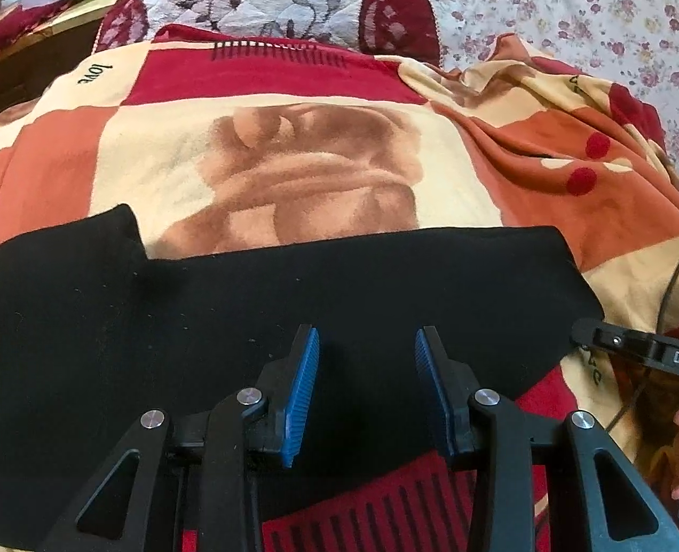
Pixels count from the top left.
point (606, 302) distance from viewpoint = 22.1 cm.
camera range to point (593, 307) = 20.2 cm.
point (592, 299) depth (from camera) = 20.7 cm.
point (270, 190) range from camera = 20.3 cm.
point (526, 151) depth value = 28.6 cm.
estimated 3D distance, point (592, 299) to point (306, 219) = 23.0 cm.
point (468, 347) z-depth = 16.8 cm.
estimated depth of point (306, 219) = 19.8 cm.
